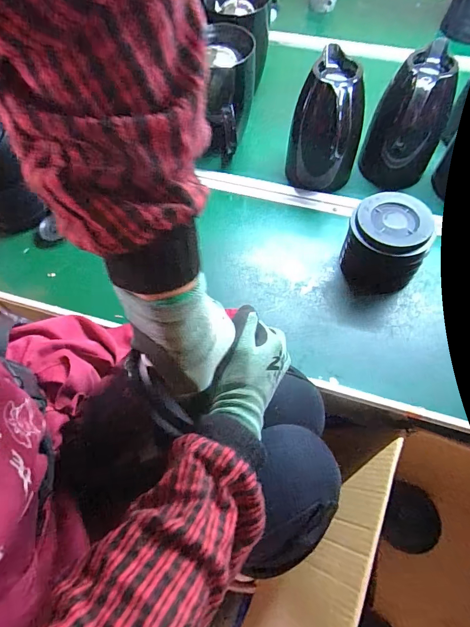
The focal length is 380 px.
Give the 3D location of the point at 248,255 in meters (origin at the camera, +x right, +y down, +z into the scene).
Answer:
(0.024, -0.102, 0.660)

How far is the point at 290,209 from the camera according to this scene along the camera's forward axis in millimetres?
713

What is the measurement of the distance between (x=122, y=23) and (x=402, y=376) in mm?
542

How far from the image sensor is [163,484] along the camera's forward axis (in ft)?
0.946

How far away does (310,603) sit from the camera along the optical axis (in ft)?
1.686

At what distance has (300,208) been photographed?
2.341ft

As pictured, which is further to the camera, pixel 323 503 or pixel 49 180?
pixel 323 503

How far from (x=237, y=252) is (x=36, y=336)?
34.6 centimetres

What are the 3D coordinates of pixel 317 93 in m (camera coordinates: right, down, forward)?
(0.143, -0.379, 0.651)

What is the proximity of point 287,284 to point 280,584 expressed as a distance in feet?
1.536

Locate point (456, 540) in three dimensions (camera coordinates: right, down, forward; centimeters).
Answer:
(47.6, 48.9, 81.1)

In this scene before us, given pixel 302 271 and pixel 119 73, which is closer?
pixel 119 73

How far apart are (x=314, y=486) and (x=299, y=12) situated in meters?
1.220

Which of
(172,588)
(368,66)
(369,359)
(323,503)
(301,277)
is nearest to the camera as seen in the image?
(172,588)

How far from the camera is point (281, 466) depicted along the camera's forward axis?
1.338ft

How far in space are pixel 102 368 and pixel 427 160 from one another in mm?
695

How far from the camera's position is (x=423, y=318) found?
600 millimetres

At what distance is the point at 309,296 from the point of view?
2.033 ft

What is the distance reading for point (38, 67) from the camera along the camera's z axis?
0.160 meters

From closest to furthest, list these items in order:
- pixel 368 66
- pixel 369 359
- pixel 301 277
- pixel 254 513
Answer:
1. pixel 254 513
2. pixel 369 359
3. pixel 301 277
4. pixel 368 66

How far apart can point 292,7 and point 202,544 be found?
130.4cm

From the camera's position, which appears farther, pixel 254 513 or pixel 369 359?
pixel 369 359

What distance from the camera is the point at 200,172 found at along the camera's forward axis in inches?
29.60
